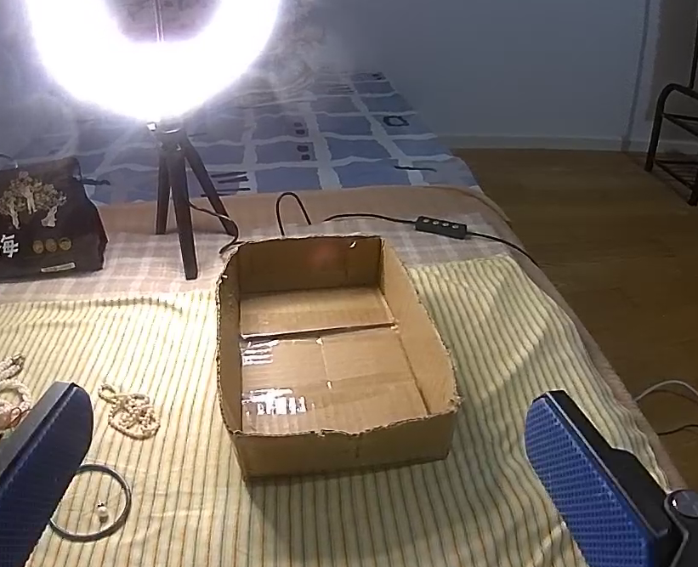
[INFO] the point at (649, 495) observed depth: 2.9 inches
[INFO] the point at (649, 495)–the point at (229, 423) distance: 12.3 inches
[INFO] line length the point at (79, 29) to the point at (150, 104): 4.9 inches
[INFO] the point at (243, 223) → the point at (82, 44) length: 13.0 inches
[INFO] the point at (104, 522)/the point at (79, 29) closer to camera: The point at (104, 522)
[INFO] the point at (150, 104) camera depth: 21.6 inches
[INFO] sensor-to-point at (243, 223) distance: 28.3 inches
